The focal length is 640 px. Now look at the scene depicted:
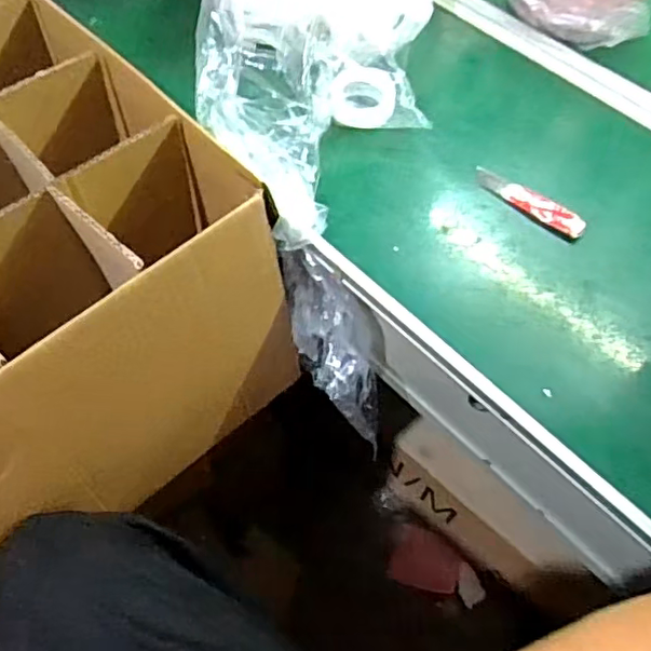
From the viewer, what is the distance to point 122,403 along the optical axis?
0.479 m

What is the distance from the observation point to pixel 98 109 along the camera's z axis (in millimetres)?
608

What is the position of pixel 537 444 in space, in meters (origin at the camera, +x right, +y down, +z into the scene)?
(0.151, 0.085, 0.462)

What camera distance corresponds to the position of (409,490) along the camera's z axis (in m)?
1.127

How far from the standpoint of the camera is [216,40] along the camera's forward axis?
0.560m

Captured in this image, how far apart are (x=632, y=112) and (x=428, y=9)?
257 mm

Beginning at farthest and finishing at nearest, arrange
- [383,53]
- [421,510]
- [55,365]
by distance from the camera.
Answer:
[421,510] > [383,53] > [55,365]

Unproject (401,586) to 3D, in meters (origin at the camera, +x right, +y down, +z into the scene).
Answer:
(0.140, 0.485, 1.184)

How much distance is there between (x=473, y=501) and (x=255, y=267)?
67.8 cm

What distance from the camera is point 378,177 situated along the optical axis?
0.600 metres

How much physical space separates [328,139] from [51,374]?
1.125 feet

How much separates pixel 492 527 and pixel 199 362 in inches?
26.91

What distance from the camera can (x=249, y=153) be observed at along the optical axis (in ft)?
1.726

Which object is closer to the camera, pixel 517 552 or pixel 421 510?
pixel 517 552

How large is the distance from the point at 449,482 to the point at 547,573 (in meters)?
0.192

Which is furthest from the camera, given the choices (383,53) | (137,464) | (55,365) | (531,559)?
(531,559)

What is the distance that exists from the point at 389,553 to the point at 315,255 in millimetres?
834

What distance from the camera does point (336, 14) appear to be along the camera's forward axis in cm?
63.8

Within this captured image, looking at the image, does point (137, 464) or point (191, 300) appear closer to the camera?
point (191, 300)

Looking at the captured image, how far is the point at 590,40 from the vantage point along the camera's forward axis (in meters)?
0.699

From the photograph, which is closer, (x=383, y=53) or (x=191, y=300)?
(x=191, y=300)

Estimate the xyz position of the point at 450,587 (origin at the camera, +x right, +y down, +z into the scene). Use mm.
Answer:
(219, 461, 1125)

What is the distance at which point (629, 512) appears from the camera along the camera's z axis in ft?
1.422
